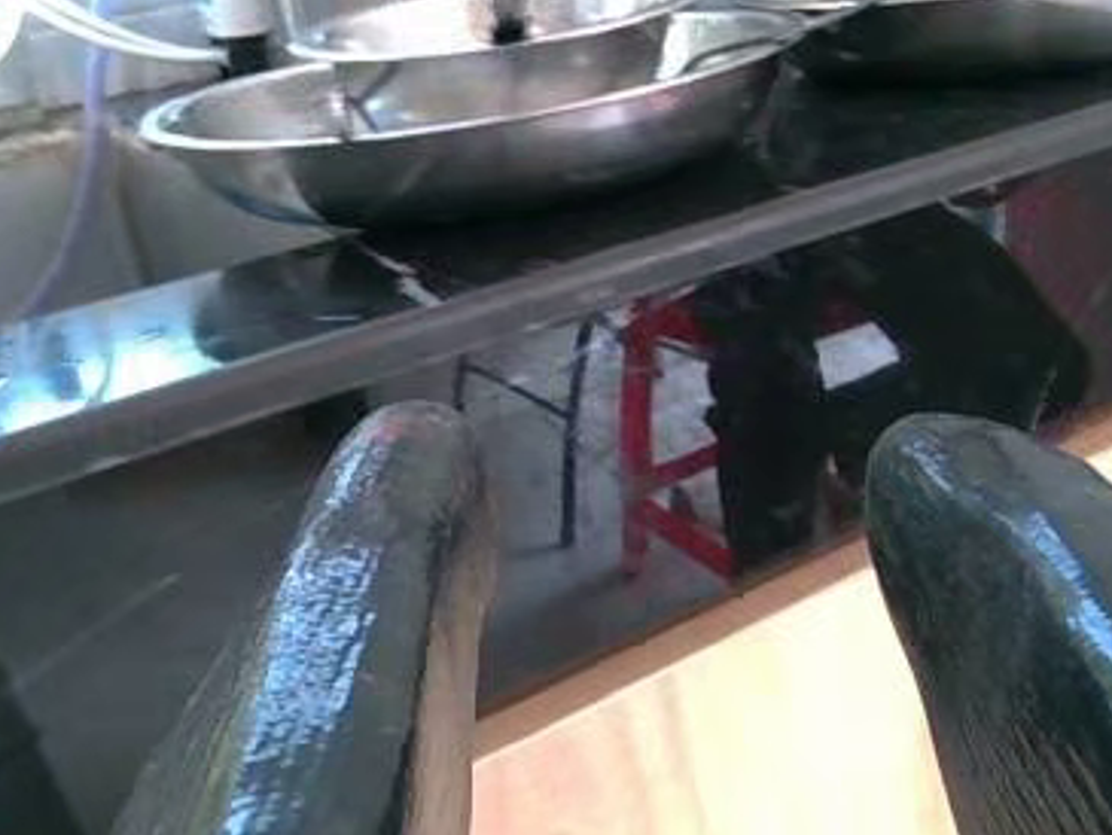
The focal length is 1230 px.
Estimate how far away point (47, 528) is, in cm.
23.8
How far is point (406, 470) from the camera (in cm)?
8.4
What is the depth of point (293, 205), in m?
0.33
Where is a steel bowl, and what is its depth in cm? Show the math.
Position in the image: (580, 150)
Edges: (192, 168), (769, 88)
Span in pixels = sqrt((769 - 192)^2 + (168 - 88)^2) = 583 px
Actual span: about 15.6 cm
Distance = focal length * actual span / span in pixels = 1230 * 15.6 / 583 = 32.9 cm
